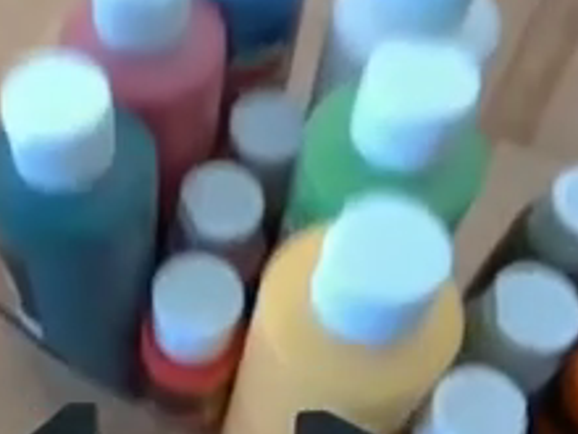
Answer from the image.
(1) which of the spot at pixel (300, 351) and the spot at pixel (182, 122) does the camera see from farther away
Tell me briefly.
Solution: It's the spot at pixel (182, 122).
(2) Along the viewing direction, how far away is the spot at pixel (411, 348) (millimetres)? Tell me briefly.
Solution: Looks like 208 mm.
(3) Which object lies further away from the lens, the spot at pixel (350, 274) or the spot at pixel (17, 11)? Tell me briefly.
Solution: The spot at pixel (17, 11), it's more distant.
